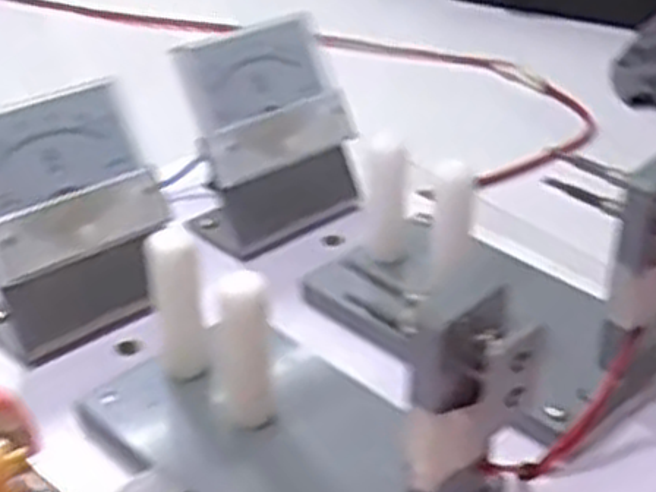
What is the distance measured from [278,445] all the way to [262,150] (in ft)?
0.45

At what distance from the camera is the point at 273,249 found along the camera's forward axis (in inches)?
16.68

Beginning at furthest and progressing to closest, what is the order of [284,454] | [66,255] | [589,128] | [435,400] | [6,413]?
[589,128], [66,255], [284,454], [435,400], [6,413]

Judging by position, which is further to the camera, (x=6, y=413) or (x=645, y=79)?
(x=645, y=79)

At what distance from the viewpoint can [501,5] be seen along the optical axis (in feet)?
2.83

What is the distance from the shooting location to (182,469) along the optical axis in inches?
12.56

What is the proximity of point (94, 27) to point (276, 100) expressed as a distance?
39.8cm

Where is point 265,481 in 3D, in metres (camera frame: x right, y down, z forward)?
(-0.018, 0.069, 0.312)

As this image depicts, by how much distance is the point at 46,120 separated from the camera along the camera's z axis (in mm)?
371

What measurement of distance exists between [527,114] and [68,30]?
336mm

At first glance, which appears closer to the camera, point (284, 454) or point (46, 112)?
point (284, 454)

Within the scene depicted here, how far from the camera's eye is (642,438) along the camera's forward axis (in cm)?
33.5

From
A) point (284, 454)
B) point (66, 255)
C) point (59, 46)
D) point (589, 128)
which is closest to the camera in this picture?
point (284, 454)

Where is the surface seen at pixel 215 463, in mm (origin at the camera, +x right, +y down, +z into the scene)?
(-33, 65, 320)

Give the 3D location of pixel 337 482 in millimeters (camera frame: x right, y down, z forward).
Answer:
(3, 68, 306)

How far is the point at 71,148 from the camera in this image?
37.3cm

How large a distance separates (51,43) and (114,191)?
1.392 ft

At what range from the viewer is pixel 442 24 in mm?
873

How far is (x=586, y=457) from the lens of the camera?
0.33m

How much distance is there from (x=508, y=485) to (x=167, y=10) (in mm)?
645

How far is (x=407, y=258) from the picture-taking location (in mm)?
410

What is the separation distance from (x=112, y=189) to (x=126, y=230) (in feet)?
0.05

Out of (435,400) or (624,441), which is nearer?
(435,400)
